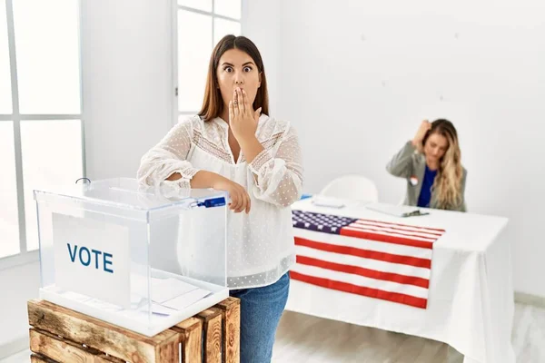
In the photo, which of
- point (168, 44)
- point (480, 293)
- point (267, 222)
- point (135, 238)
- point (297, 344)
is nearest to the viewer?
point (135, 238)

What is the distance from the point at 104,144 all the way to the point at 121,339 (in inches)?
89.5

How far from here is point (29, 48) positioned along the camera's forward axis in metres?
2.65

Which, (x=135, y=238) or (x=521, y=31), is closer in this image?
(x=135, y=238)

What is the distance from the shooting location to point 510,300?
8.93 feet

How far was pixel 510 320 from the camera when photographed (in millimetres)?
2660

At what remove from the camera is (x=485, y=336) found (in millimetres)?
2184

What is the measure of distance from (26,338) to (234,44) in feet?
7.21

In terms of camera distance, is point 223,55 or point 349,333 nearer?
point 223,55

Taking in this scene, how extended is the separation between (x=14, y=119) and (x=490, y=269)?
243 centimetres

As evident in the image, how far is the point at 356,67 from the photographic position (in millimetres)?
4207

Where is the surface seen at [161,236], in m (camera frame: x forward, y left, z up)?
(1.03, 0.23, -0.11)

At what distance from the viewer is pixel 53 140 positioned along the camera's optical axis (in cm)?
279

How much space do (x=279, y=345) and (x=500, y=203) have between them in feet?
6.55

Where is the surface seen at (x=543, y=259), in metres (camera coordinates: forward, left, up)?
(3.56, -1.91, -0.55)

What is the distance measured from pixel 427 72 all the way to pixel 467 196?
100cm

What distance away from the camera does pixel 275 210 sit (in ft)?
4.35

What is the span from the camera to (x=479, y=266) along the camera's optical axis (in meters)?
2.21

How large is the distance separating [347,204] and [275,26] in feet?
6.74

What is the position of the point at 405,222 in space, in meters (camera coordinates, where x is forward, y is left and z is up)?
(2.79, -0.73, -0.23)

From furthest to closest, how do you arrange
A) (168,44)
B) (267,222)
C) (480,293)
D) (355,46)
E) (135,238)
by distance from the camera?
(355,46)
(168,44)
(480,293)
(267,222)
(135,238)

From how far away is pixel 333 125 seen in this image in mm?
4363

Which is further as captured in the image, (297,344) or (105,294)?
(297,344)
